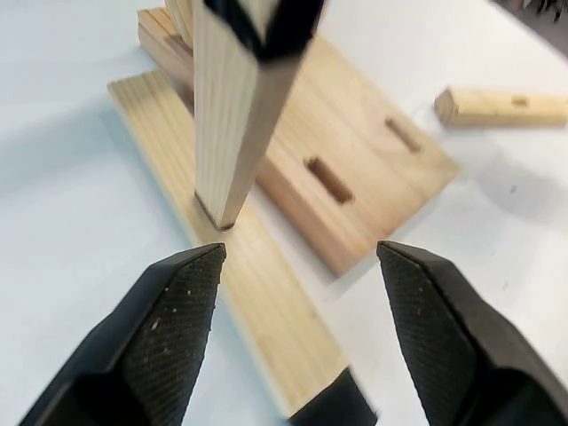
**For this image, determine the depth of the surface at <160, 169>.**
Seen from the camera, the surface at <160, 169> lies at a depth of 0.16 meters.

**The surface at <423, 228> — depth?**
The camera sees the surface at <423, 228> at a depth of 0.22 meters.

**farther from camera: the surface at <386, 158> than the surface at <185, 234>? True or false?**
true

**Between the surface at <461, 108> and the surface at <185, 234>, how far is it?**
From the surface at <185, 234> to the surface at <461, 108> it is 0.30 meters.

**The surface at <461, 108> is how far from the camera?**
The camera sees the surface at <461, 108> at a depth of 0.28 meters.

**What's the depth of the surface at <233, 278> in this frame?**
The range from the camera to the surface at <233, 278> is 0.14 meters.

